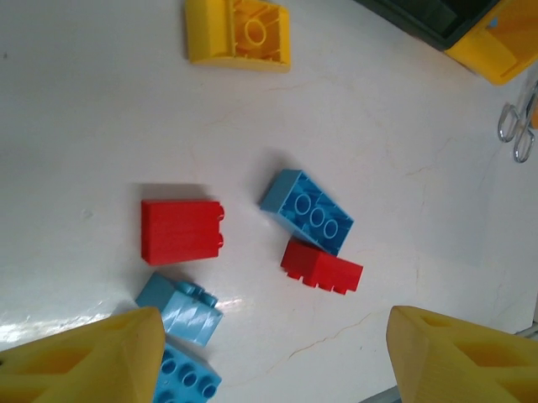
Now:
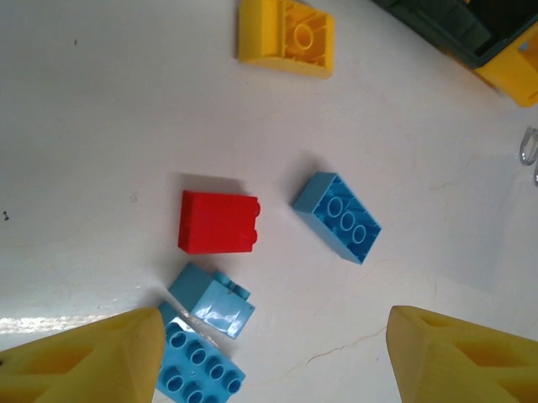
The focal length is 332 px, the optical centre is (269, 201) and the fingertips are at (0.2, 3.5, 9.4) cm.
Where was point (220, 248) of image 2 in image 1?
[185, 257]
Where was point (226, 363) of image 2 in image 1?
[199, 369]
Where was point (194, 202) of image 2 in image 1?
[153, 213]
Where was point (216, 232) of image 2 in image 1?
[178, 241]
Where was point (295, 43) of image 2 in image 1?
[247, 39]
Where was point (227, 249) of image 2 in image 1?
[192, 257]
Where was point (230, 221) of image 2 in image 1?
[192, 228]
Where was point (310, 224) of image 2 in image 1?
[279, 222]
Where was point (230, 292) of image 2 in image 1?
[195, 301]
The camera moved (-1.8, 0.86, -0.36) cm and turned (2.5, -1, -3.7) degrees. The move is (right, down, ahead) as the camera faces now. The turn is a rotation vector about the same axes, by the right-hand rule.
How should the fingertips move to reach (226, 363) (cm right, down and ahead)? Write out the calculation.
In image 1: (199, 369)
Lens distortion: small
With the camera's turn undone = (199, 369) rotated by (-2.5, 1, 3.7) degrees = (192, 382)
Disparity in x = 192 − 226 = -34 px
Pixels from centre = 192 − 269 = -77 px
Depth = (focal length × move right − pixels from centre × move ahead) ÷ disparity = (332 × (-1.8) − (-77) × (-0.36)) ÷ (-34) = (-597.6 − 27.72) ÷ (-34) = -625.32 ÷ (-34) = 18.4 cm
Right of the camera = (x − centre x) × depth ÷ focal length = (226 − 269) × 18.4 ÷ 332 = -2.4 cm
Down from the camera = (y − centre y) × depth ÷ focal length = (363 − 201) × 18.4 ÷ 332 = 9.0 cm
From the fingertips = (right, down, depth) − fingertips = (-2.4, 9.0, 18.4) − (0.2, 3.5, 9.4) = (-2.6, 5.5, 9.0) cm
Between the fingers? no
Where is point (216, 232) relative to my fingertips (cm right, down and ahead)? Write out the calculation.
In image 1: (178, 241)
Lens distortion: small
With the camera's turn undone = (178, 241) rotated by (-2.5, 1, 3.7) degrees = (181, 250)
Disparity in x = 181 − 216 = -35 px
Pixels from centre = 181 − 269 = -88 px
Depth = (focal length × move right − pixels from centre × move ahead) ÷ disparity = (332 × (-1.8) − (-88) × (-0.36)) ÷ (-35) = (-597.6 − 31.68) ÷ (-35) = -629.28 ÷ (-35) = 18.0 cm
Right of the camera = (x − centre x) × depth ÷ focal length = (216 − 269) × 18.0 ÷ 332 = -2.9 cm
Down from the camera = (y − centre y) × depth ÷ focal length = (232 − 201) × 18.0 ÷ 332 = 1.7 cm
From the fingertips = (right, down, depth) − fingertips = (-2.9, 1.7, 18.0) − (0.2, 3.5, 9.4) = (-3.1, -1.8, 8.6) cm
Between the fingers? no
